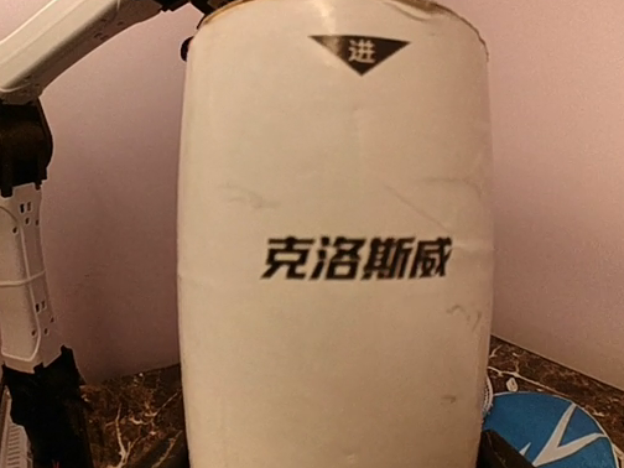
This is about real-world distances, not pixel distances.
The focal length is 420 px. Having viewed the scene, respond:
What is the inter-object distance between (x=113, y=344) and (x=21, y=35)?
528 mm

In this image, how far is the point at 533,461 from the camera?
40.5cm

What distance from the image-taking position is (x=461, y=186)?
6.7 cm

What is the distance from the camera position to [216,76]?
0.07 metres

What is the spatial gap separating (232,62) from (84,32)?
312 mm

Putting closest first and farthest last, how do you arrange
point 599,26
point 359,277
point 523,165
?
point 359,277 < point 599,26 < point 523,165

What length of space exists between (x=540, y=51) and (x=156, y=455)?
2.574 ft

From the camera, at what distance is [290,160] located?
63 millimetres

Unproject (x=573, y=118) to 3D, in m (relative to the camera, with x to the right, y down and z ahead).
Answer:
(0.432, -0.194, 0.594)

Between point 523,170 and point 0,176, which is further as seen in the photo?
point 523,170

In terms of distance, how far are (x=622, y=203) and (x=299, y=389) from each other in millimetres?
684

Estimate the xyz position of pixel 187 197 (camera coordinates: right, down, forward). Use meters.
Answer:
(-0.023, -0.007, 0.074)

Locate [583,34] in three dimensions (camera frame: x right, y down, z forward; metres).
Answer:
(0.442, -0.332, 0.544)

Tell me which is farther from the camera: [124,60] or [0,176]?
[124,60]

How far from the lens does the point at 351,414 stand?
6.2cm

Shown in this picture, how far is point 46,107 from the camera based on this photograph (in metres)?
0.54

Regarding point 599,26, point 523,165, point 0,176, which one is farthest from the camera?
point 523,165

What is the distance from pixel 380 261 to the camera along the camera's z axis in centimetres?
6.2

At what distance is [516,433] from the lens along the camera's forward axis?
45.6cm

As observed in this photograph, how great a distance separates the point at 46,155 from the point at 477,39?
1.396 ft

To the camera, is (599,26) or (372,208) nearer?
(372,208)

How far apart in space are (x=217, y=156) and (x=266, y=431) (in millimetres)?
46

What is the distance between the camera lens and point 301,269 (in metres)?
0.06
